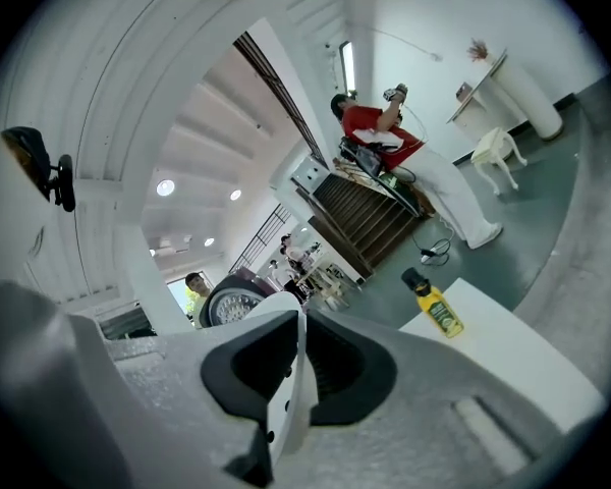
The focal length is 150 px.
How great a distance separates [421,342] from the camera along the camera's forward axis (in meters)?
0.057

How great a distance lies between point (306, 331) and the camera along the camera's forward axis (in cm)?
10.7

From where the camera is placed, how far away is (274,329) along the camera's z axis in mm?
85

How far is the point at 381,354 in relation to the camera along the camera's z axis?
5.6 centimetres

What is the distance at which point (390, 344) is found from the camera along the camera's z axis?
6.0 centimetres

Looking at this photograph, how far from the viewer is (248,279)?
27.4cm

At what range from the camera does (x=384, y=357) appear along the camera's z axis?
5.4cm

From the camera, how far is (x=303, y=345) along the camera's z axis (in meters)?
0.107
